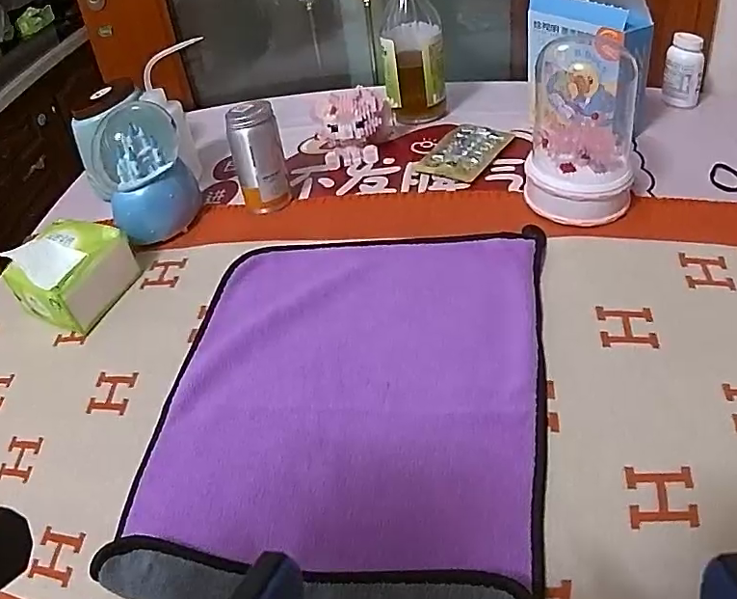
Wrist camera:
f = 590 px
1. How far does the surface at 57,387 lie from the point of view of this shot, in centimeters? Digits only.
50.4
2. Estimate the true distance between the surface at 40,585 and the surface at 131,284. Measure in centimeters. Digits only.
31.3
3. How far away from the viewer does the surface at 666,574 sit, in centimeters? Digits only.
28.7
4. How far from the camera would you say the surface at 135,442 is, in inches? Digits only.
17.3
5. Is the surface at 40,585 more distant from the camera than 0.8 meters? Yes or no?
No.
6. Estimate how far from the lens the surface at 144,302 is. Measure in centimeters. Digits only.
56.1
